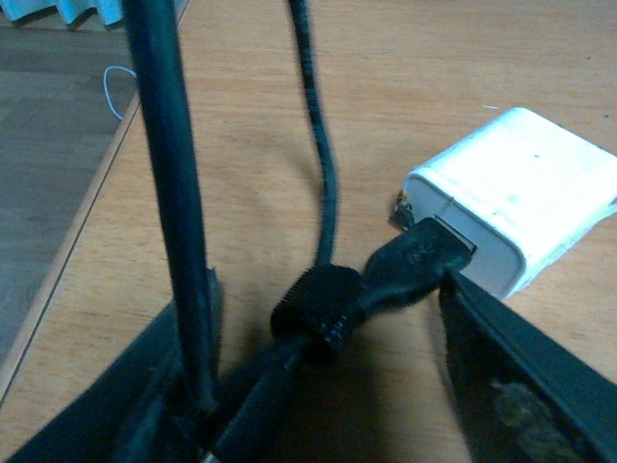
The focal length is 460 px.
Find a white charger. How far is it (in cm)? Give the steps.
Pixel: (522, 186)
Opposite edges: (473, 133), (566, 250)
Apparent size = √((566 − 473)² + (250 − 133)²) = 149 px
Actual size ≈ 3.8 cm
Depth = focal length × actual size / apparent size = 460 × 3.8 / 149 = 11.7 cm
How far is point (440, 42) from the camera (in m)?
0.209
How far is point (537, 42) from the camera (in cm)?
21.3
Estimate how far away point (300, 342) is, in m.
0.086
